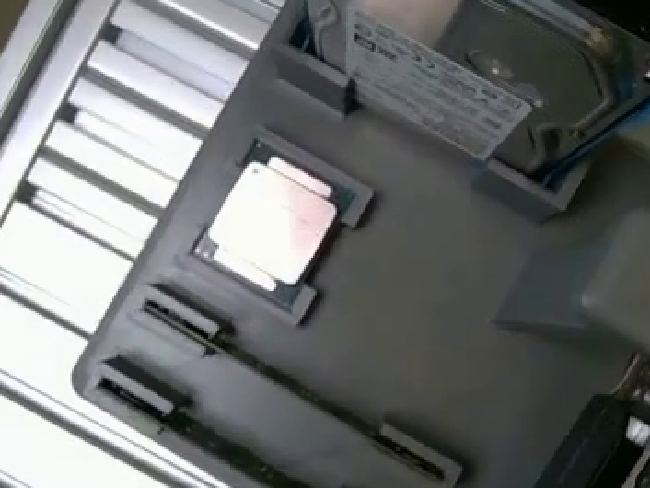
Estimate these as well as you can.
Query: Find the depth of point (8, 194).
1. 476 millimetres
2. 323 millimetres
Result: 2
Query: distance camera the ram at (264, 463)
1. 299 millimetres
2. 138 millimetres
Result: 1
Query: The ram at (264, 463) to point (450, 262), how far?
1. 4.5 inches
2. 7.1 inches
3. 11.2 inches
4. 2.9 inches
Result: 1
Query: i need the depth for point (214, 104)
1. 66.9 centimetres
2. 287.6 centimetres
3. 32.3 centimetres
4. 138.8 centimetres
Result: 3
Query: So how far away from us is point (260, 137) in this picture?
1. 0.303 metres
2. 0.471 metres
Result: 1
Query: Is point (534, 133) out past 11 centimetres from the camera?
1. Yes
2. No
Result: 1
